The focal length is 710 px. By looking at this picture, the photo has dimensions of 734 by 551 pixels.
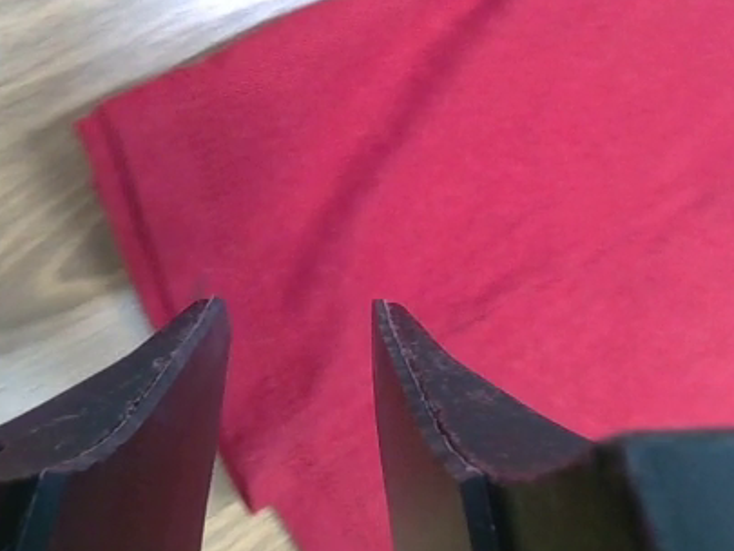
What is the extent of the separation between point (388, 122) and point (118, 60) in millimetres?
78

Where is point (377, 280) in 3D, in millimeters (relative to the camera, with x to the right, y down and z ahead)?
(3, 1, 221)

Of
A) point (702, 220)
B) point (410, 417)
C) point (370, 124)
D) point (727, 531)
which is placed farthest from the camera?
point (702, 220)

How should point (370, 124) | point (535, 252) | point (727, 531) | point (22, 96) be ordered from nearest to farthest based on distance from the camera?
point (727, 531)
point (22, 96)
point (370, 124)
point (535, 252)

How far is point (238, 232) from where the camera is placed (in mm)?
194

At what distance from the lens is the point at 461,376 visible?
10.2cm

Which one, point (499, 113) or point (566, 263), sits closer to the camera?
point (499, 113)

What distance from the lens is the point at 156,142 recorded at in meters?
0.18

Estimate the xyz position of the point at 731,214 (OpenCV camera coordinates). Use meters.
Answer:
(0.148, -0.025, 0.294)

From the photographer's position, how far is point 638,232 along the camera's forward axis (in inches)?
10.66

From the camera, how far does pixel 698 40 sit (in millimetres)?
258

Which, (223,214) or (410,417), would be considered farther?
(223,214)

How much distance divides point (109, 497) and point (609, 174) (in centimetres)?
22.3

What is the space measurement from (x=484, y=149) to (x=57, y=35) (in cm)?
12.9

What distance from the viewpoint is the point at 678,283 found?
29.1 cm

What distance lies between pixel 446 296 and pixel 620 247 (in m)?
0.08

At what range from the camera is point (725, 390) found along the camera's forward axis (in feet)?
1.07

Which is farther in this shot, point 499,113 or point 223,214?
point 499,113

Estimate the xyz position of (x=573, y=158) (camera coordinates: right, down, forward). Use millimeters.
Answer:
(70, -40, 243)

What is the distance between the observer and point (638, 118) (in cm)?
25.4

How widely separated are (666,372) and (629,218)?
0.08 metres

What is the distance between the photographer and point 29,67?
15.8 cm

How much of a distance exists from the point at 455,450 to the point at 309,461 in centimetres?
16.2
